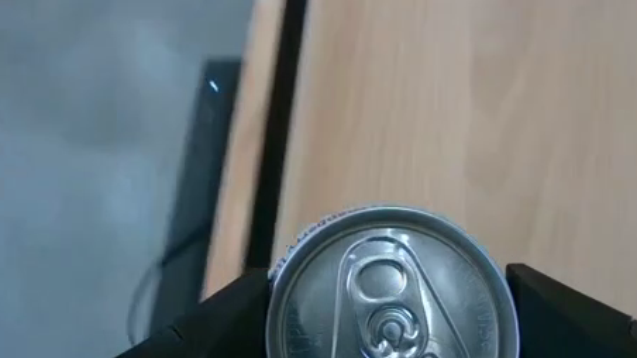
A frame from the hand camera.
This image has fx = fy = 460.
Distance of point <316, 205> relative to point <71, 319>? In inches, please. 44.3 in
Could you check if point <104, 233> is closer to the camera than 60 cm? Nope
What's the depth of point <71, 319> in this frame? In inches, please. 44.2 in
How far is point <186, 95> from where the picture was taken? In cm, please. 125.6 cm
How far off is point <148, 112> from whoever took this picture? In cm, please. 125.7 cm
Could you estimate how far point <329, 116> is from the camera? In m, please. 0.245 m
